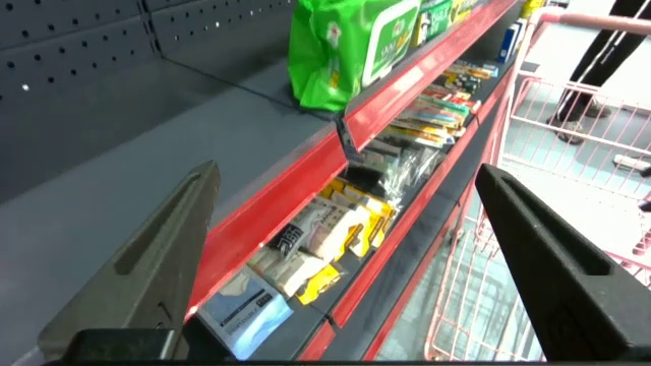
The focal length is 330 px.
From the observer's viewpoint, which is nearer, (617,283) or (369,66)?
(617,283)

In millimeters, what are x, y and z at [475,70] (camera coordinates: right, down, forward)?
(587, -468, 1355)

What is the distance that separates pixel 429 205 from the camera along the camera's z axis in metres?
1.281

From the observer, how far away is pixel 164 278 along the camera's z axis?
8.9 centimetres

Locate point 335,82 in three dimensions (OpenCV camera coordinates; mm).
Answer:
(7, -95, 306)

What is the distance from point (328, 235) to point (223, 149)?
40.4 cm

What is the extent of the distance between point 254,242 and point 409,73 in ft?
0.918

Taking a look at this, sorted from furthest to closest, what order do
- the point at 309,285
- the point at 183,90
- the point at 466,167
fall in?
the point at 466,167 > the point at 309,285 > the point at 183,90

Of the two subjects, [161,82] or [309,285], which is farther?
[309,285]

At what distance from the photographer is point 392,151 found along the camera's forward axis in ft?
2.880

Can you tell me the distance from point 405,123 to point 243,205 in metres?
0.852

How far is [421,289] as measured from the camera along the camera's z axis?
1.177m

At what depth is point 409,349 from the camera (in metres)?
1.045

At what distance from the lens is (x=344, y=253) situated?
0.696m

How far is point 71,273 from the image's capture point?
20.1 centimetres

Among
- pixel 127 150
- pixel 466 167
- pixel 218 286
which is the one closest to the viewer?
pixel 218 286

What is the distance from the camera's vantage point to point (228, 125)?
31.9cm

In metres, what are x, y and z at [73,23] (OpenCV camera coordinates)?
(-0.281, -0.182, 0.377)

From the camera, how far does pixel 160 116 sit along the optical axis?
0.337m

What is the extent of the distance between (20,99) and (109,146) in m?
0.160

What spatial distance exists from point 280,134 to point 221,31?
324 millimetres

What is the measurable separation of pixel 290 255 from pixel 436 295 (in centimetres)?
74.3

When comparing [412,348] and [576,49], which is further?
[576,49]
